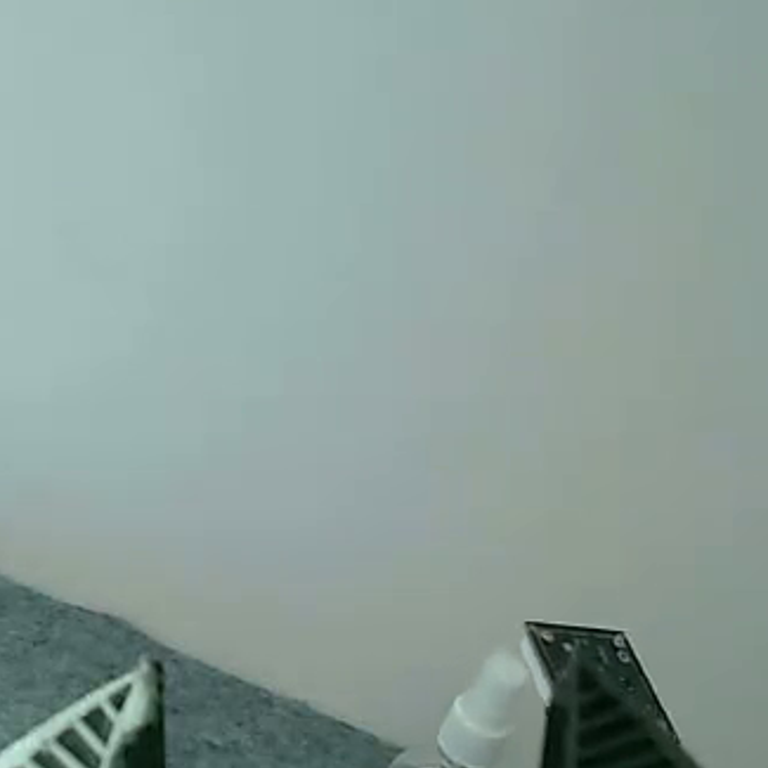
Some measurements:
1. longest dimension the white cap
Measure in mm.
~44 mm
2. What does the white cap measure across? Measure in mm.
~21 mm
